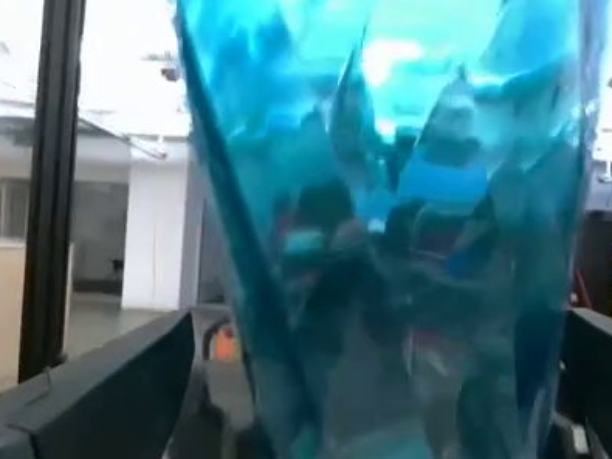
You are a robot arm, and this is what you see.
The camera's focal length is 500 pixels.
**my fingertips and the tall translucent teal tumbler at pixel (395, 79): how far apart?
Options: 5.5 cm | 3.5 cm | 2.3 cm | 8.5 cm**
5.5 cm

